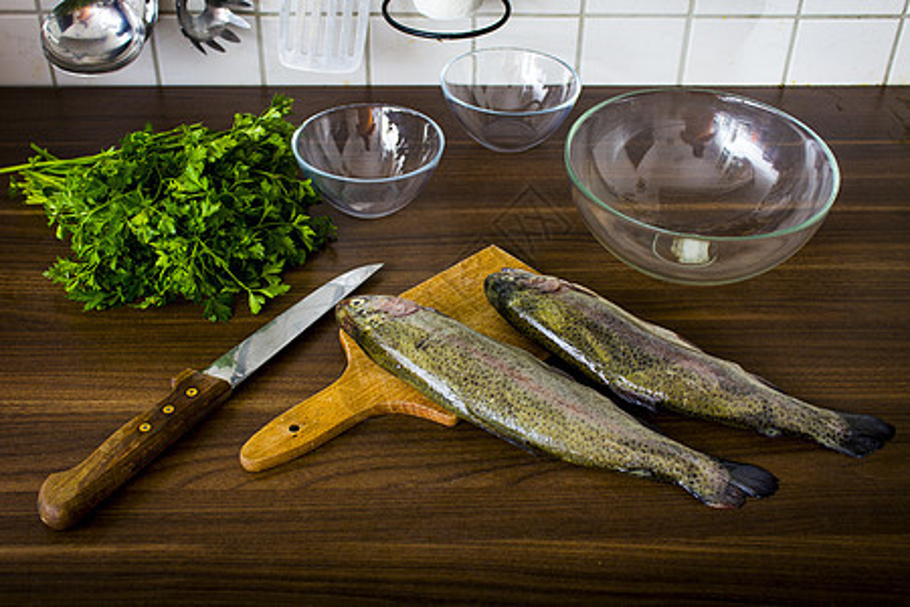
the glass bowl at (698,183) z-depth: 99 cm
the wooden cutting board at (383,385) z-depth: 81 cm
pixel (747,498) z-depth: 75 cm
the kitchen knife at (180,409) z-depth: 78 cm
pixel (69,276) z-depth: 88 cm
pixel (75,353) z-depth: 85 cm
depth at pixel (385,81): 117 cm
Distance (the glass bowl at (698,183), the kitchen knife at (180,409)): 43 cm
